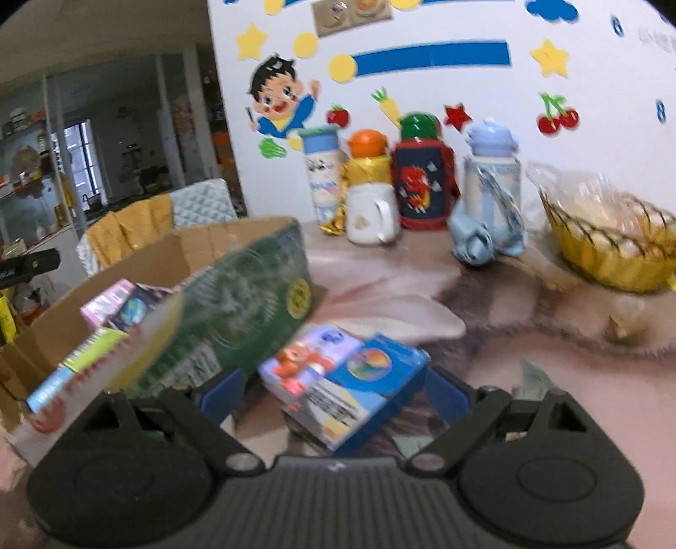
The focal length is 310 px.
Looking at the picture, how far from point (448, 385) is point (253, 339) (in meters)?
0.194

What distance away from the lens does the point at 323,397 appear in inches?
8.00

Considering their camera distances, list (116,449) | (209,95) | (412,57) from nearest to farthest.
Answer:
(116,449) → (412,57) → (209,95)

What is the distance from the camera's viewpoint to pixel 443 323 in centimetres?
29.3

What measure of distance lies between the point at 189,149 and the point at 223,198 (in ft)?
8.270

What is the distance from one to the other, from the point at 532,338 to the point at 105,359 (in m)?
0.329

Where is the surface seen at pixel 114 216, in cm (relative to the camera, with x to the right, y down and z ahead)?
(-47.9, -17.1, 53.5)

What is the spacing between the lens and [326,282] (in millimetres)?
405

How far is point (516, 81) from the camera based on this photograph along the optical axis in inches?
14.51

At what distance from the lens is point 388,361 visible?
0.224 meters

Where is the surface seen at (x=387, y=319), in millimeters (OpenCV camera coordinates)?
(50, 24, 313)

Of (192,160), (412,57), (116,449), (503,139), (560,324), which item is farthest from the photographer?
(192,160)

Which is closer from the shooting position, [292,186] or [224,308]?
[224,308]

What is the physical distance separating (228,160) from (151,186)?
169.4 centimetres

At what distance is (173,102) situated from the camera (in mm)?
2307

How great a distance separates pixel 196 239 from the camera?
1.245 ft

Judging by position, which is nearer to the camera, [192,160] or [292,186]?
[292,186]

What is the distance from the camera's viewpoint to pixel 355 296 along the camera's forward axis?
1.195 feet

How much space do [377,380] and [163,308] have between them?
0.492ft

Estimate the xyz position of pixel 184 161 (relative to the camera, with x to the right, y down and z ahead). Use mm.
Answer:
(-1554, -1355, 2707)

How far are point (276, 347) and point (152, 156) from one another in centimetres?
437.1

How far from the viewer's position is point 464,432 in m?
0.066

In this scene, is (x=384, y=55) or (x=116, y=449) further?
(x=384, y=55)
